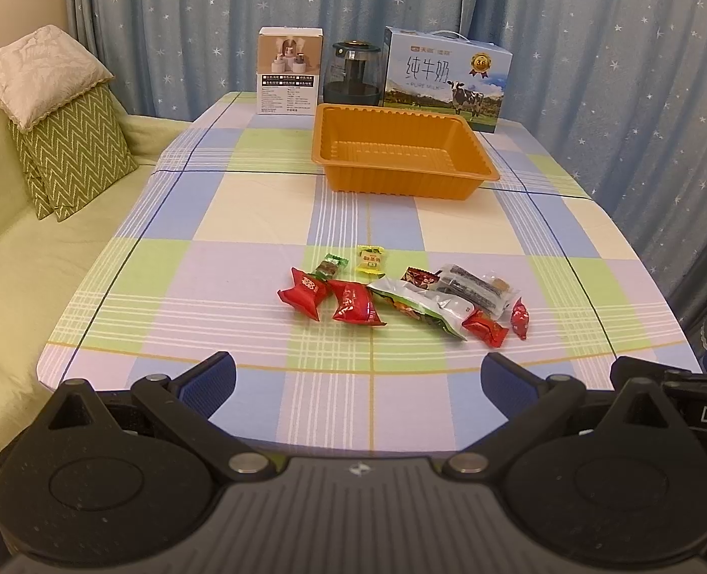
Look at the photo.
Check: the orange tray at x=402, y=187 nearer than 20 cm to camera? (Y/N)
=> N
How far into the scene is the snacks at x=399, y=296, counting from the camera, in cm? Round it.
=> 37
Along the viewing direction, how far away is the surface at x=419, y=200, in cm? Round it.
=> 55
